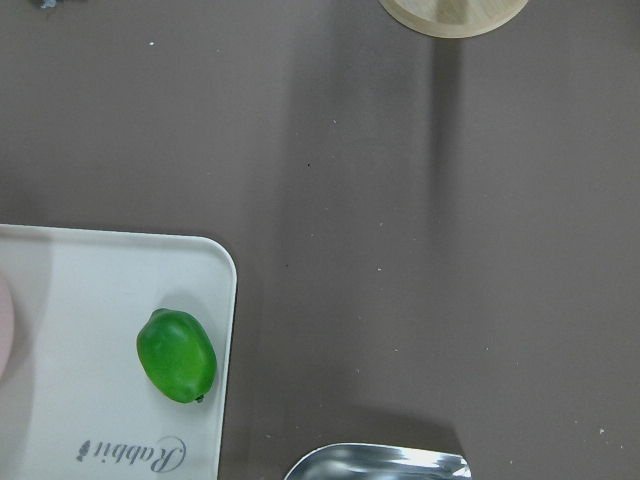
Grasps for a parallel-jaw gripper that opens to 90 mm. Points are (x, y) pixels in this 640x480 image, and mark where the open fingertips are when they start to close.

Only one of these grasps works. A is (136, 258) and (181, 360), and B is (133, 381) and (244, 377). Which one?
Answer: B

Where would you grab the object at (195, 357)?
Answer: [[134, 380], [236, 326]]

